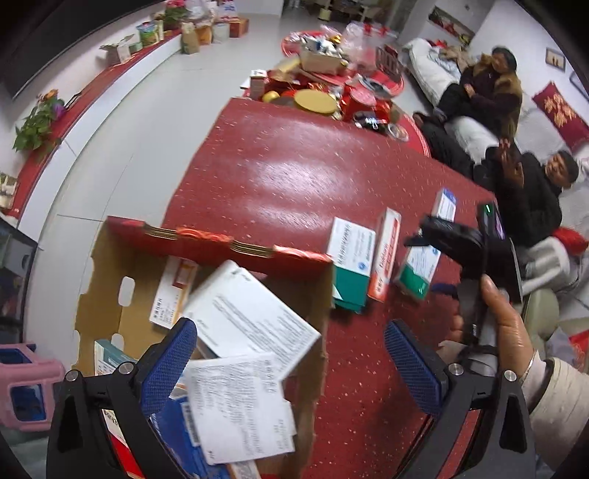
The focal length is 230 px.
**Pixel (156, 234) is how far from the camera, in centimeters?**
20.9 cm.

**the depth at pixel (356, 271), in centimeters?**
That's 28.8 cm.

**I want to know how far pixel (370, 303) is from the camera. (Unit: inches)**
Roughly 12.0 in from the viewpoint.

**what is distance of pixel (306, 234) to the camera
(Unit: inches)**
The depth is 12.7 in.

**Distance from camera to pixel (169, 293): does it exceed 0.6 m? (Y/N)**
N

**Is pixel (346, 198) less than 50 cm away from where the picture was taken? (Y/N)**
Y

